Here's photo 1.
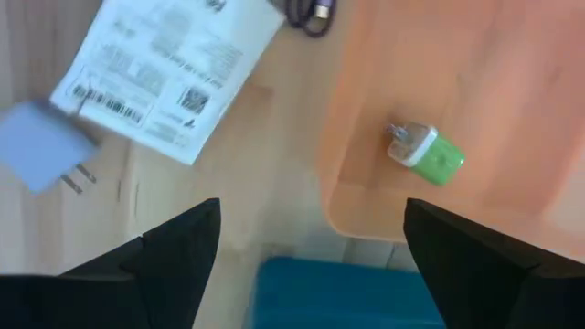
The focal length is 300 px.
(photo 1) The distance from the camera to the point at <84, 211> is 0.223 m.
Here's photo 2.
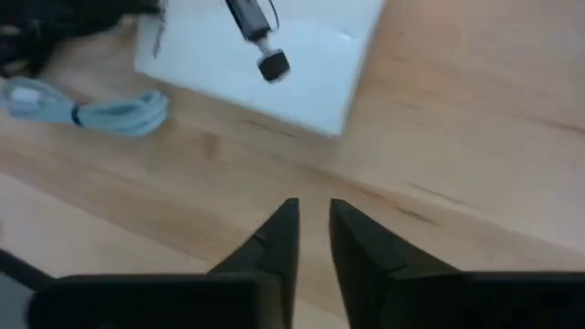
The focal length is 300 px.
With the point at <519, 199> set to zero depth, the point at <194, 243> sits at 0.054 m.
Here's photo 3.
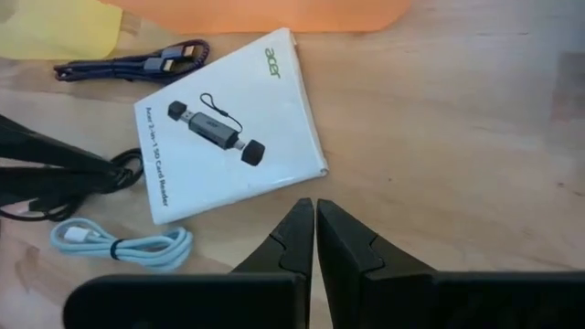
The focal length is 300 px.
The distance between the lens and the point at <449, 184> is 0.143 m.
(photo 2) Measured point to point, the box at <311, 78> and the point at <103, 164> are 0.153 m apart.
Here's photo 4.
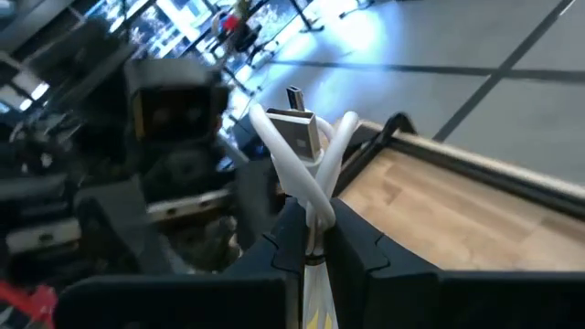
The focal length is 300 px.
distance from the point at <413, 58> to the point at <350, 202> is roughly 2.696 m
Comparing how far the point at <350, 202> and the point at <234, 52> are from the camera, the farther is the point at <234, 52>.
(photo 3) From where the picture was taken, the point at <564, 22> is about 0.131 m away.
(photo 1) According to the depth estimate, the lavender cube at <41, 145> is 0.183 m from the camera.
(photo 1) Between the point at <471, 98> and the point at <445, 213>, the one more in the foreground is the point at <445, 213>.
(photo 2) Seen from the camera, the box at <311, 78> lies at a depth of 0.133 m.
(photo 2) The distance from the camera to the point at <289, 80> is 0.136 m.
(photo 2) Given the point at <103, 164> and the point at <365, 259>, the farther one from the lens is the point at <103, 164>.
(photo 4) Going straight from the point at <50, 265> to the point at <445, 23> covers 3.459 m.
